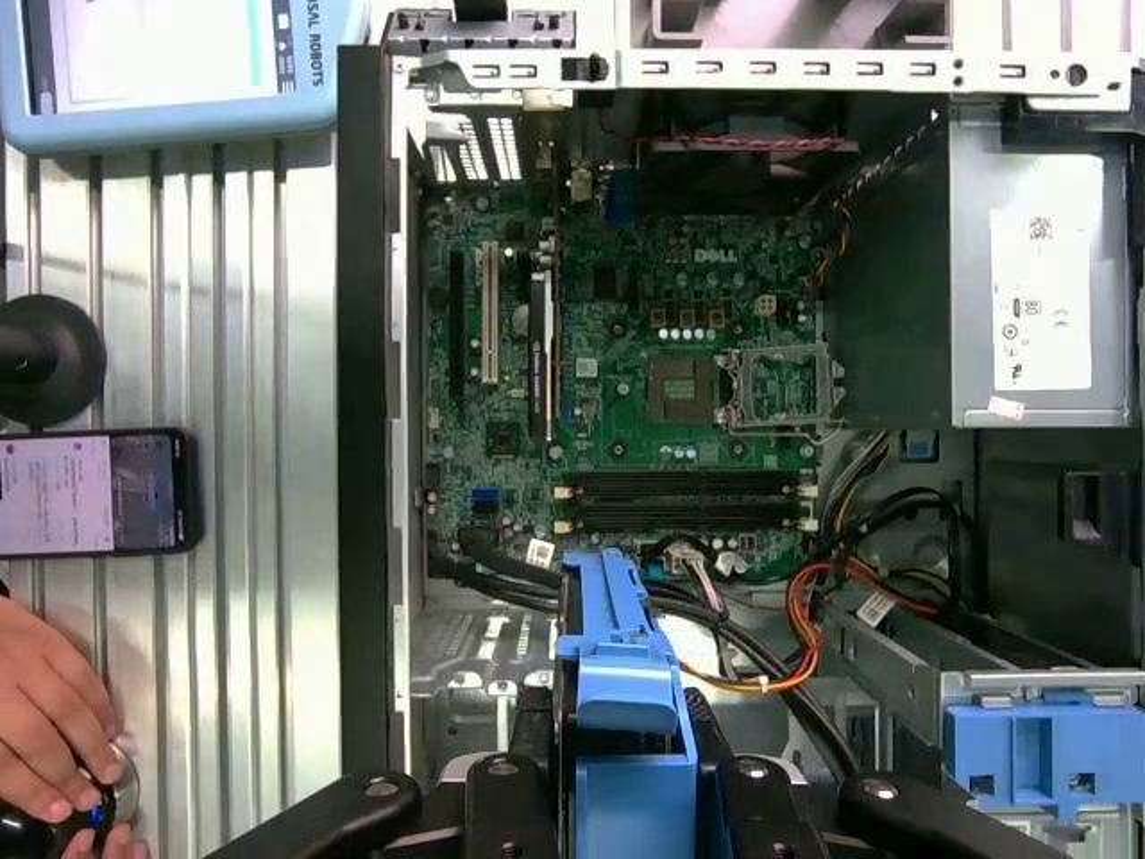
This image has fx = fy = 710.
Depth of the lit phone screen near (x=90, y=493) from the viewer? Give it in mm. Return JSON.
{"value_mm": 441}

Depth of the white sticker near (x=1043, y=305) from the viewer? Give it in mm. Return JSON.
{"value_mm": 303}

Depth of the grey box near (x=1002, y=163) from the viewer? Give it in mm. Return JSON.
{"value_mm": 304}

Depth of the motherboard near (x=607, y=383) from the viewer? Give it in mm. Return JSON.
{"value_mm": 443}

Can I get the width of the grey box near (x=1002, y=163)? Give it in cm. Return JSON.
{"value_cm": 14.6}

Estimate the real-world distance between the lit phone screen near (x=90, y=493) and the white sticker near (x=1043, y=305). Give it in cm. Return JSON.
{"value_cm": 53.4}

